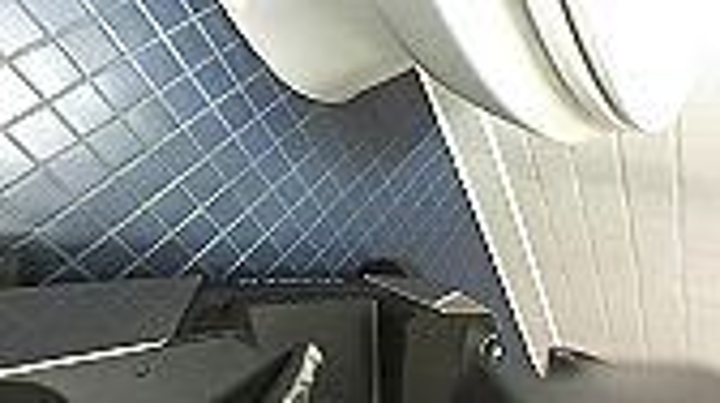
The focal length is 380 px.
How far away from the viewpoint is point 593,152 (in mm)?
683

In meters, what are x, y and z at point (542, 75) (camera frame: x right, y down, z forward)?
(0.149, -0.110, 0.306)

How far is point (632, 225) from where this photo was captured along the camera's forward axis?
72.3 cm

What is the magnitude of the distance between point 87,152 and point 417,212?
23.57 inches

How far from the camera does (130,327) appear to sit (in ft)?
0.994

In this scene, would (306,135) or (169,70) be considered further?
(306,135)

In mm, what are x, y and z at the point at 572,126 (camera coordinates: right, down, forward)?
(204, -81, 359)

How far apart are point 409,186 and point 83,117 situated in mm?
569

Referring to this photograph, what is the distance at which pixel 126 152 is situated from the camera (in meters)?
0.503

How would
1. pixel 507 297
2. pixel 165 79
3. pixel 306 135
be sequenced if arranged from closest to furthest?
pixel 165 79
pixel 306 135
pixel 507 297

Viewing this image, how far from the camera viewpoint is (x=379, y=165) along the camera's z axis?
75.3 cm

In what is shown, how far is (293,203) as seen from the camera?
640mm

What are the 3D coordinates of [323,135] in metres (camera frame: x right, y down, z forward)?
(-0.054, -0.133, 0.664)

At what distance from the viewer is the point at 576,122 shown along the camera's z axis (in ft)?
1.154

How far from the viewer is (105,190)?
483 millimetres

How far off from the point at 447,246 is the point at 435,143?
0.810 feet

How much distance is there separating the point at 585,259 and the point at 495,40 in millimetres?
743

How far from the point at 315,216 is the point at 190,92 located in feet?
0.894

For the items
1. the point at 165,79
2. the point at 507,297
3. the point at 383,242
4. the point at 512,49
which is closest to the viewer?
the point at 512,49

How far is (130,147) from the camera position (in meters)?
0.506

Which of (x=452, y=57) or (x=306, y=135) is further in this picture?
(x=306, y=135)

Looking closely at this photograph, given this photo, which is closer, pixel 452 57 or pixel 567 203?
pixel 452 57

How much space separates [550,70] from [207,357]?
0.357m
